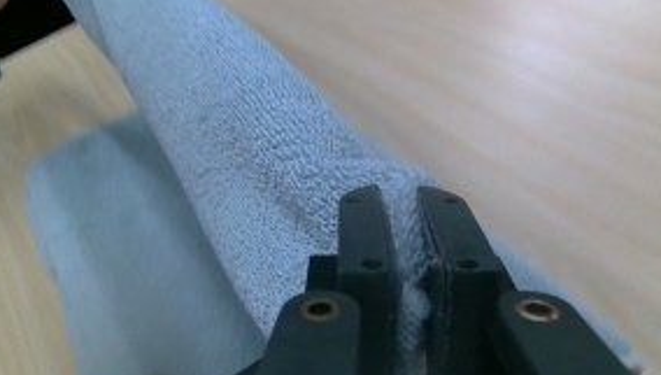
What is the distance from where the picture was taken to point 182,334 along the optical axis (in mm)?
268

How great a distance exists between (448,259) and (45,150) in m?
0.424

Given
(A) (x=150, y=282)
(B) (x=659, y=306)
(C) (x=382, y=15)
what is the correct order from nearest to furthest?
(B) (x=659, y=306), (A) (x=150, y=282), (C) (x=382, y=15)

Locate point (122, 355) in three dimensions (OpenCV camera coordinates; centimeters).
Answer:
(-10.9, 8.8, 26.9)

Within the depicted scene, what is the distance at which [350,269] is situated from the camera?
0.077 metres

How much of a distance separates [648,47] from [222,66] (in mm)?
305

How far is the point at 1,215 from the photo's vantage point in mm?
377

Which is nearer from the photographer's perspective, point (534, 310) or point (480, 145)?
point (534, 310)

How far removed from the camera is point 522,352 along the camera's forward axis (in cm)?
6.0

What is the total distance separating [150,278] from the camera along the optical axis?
0.977 feet

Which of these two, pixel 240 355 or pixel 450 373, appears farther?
pixel 240 355

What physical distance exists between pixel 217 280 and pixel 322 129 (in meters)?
0.166

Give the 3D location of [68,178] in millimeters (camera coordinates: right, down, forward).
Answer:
(-193, -7, 382)

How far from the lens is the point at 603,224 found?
255 mm

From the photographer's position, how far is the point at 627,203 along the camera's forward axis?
0.259 m

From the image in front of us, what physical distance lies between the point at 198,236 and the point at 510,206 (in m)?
0.183

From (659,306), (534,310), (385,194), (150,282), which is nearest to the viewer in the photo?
(534,310)

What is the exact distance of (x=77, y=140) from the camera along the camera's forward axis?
414mm

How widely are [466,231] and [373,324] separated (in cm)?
2.4

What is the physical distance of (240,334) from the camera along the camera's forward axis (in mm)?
259

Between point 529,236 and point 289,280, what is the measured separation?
18.1 centimetres

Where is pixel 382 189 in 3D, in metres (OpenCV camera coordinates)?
(0.012, 0.001, 0.118)

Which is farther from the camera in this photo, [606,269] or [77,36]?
[77,36]
